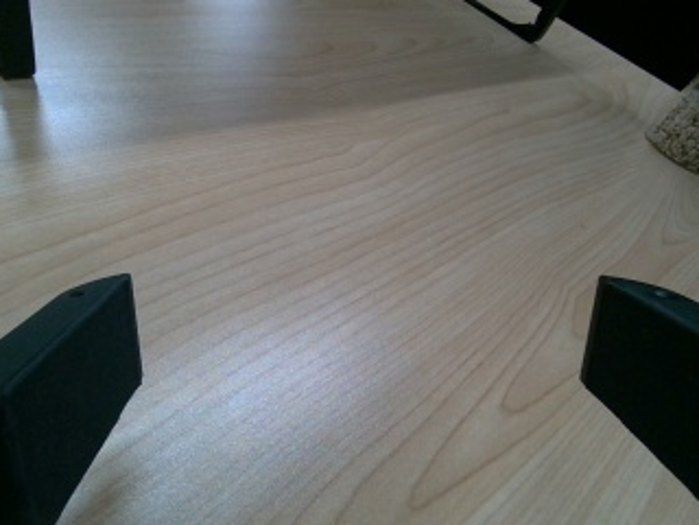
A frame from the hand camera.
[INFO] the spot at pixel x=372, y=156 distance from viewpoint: 23.7 centimeters
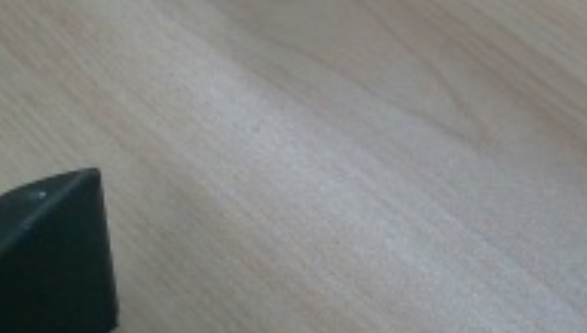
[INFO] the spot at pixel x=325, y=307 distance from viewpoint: 11.5 centimeters
